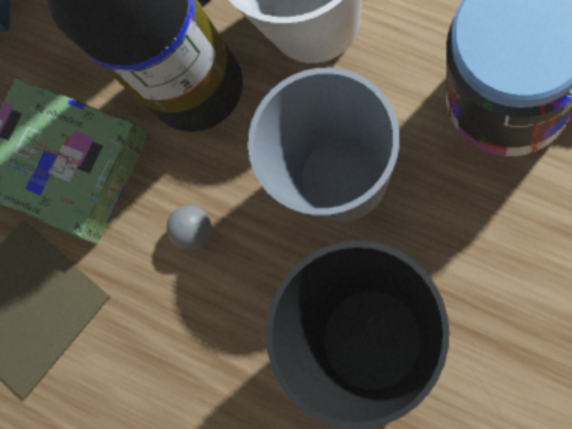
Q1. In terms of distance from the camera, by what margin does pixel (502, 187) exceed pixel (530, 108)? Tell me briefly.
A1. 3.2 in more distance.

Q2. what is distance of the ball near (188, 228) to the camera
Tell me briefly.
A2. Close to 19.1 in.

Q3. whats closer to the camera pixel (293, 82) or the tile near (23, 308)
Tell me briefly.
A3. Pixel (293, 82) is nearer the lens.

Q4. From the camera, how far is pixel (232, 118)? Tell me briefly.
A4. About 20.5 in.

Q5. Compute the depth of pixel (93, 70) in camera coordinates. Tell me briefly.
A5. Looks like 21.4 in.

